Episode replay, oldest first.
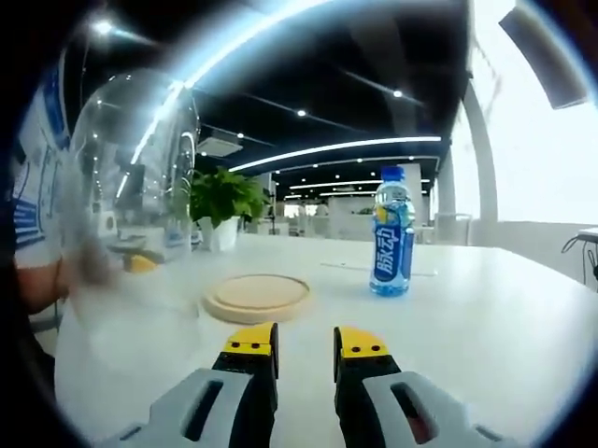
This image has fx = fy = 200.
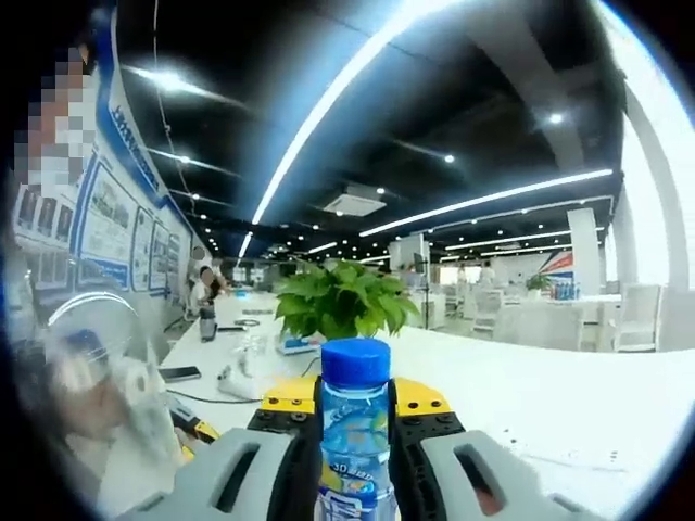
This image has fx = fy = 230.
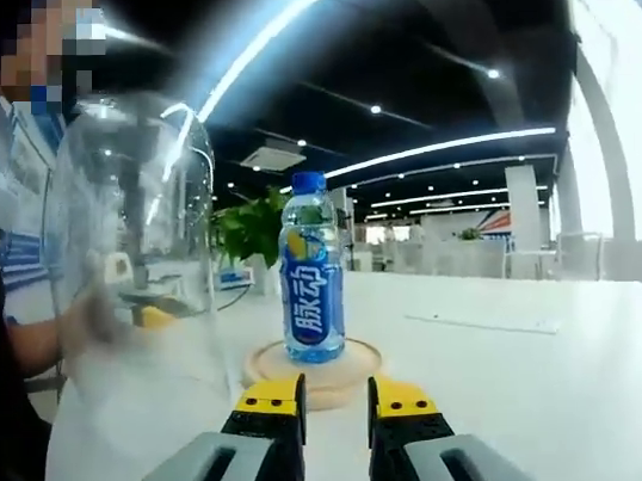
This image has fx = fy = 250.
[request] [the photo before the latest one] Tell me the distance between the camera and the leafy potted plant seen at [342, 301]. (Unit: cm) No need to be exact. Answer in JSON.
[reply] {"result_cm": 53}
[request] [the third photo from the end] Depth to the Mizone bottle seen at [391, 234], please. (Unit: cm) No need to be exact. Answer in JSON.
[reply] {"result_cm": 28}
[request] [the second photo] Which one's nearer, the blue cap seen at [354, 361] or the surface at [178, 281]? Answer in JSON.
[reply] {"result": "blue cap seen at [354, 361]"}
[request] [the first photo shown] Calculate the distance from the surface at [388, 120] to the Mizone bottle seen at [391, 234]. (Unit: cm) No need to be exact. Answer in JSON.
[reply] {"result_cm": 376}
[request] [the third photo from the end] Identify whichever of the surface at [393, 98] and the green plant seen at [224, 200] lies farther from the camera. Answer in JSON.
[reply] {"result": "surface at [393, 98]"}
